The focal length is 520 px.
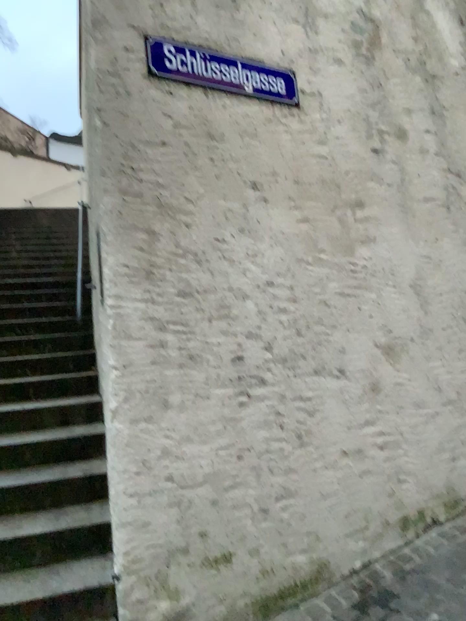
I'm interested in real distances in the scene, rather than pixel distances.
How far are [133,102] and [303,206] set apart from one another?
1.03 meters

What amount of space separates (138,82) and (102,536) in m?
2.26

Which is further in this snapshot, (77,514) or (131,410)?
(77,514)

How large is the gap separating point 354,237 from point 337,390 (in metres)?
0.89

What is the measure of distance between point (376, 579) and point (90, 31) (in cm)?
299

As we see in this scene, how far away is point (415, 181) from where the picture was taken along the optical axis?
10.9 feet

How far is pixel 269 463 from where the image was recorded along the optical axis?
94.6 inches

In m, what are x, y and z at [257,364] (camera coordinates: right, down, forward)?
(0.12, 0.29, 2.48)

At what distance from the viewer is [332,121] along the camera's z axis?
3.05m

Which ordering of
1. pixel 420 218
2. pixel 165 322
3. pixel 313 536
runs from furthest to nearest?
pixel 420 218 > pixel 313 536 > pixel 165 322

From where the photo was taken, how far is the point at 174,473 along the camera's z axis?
2.17m

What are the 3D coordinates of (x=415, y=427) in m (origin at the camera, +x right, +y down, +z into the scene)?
(1.04, 0.70, 2.94)

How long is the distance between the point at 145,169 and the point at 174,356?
33.7 inches

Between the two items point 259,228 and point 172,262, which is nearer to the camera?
point 172,262

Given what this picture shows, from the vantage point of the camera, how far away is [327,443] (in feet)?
8.52

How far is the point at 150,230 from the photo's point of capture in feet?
7.59

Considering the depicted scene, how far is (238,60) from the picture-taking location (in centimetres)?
277

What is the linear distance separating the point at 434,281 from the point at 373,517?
1.46 m

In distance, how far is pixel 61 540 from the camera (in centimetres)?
261

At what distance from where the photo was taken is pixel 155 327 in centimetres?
225

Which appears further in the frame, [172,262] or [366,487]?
[366,487]

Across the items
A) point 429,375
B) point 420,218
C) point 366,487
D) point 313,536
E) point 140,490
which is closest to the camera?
point 140,490

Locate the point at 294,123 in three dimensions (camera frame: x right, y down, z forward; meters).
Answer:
(0.35, -1.01, 2.89)
